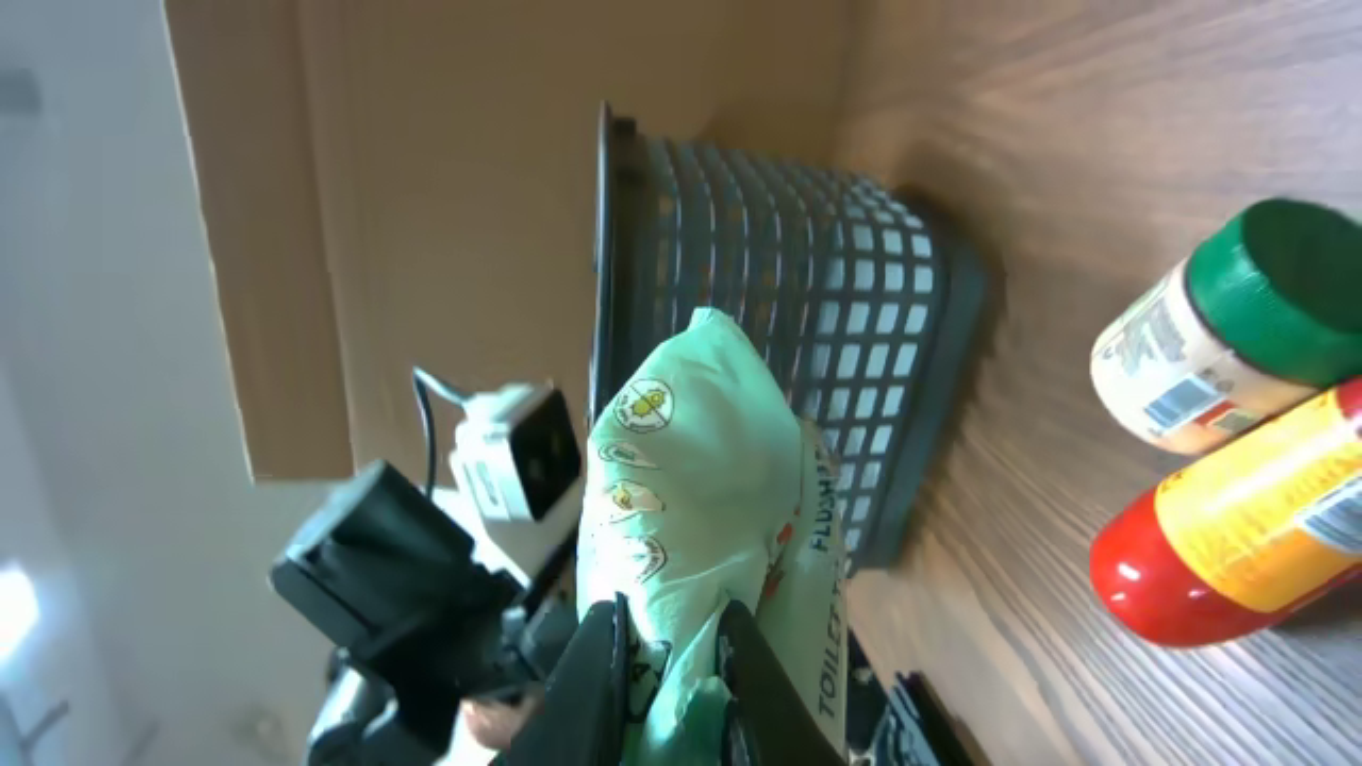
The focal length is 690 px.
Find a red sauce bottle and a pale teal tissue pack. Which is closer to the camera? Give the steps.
Red sauce bottle: at (1231, 543), depth ≈ 24.1 cm
Pale teal tissue pack: at (711, 524), depth ≈ 10.9 cm
Compare the depths: 10.9 < 24.1
Closer: pale teal tissue pack
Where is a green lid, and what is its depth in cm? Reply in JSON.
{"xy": [1273, 273], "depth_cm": 22.4}
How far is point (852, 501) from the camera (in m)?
0.571
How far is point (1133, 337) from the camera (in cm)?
27.1
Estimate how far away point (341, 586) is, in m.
0.296
